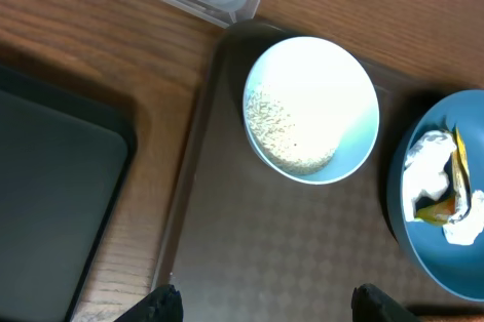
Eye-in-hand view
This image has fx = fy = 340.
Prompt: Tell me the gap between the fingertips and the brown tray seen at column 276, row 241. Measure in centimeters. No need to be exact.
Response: 21 centimeters.

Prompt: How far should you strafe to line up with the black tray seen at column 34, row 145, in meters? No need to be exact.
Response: 0.17 meters left.

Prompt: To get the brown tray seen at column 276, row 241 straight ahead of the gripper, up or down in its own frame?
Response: Down.

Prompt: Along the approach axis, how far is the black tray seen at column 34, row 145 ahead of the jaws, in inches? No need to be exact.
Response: Approximately 7 inches.

